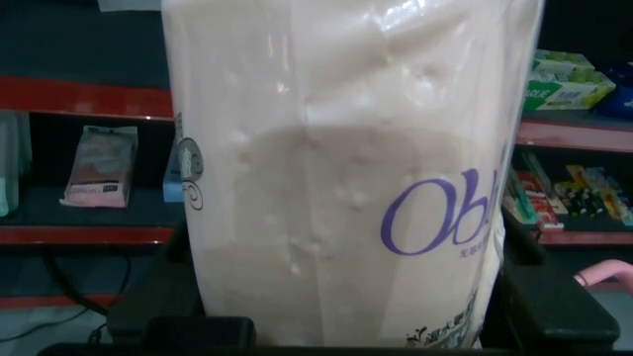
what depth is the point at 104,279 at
99.3 centimetres

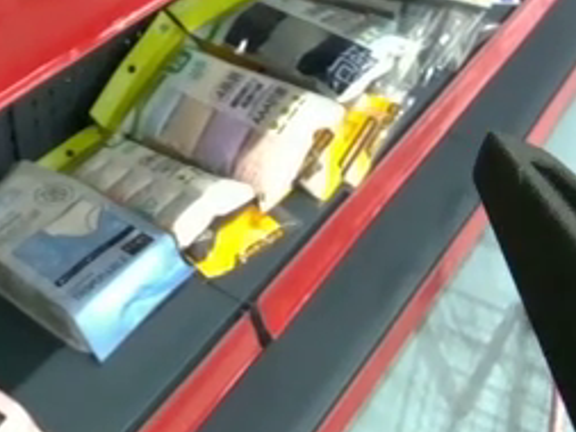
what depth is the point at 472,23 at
100.1 centimetres

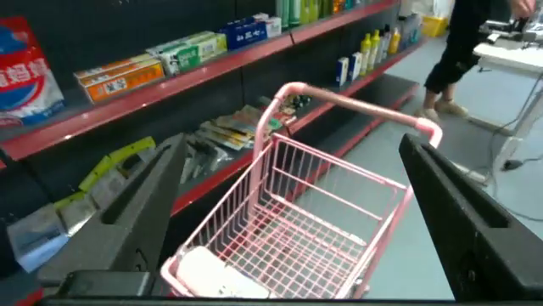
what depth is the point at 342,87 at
153.3 centimetres

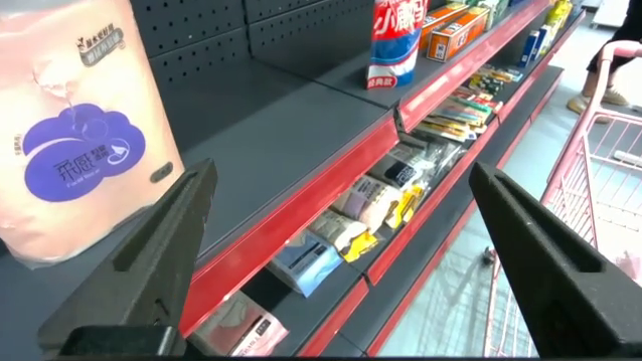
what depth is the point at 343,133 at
41.2 centimetres

